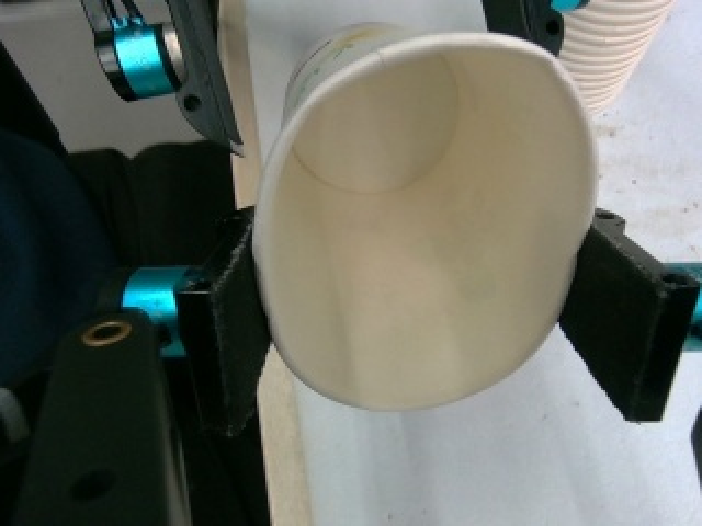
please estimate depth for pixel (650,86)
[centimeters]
25.9 cm.
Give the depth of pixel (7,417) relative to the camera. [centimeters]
6.4 cm.
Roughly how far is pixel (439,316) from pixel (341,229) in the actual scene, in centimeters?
4.1 cm.
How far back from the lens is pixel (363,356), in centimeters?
10.3 cm.
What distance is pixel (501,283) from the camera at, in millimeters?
110 mm.
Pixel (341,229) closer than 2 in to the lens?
No.
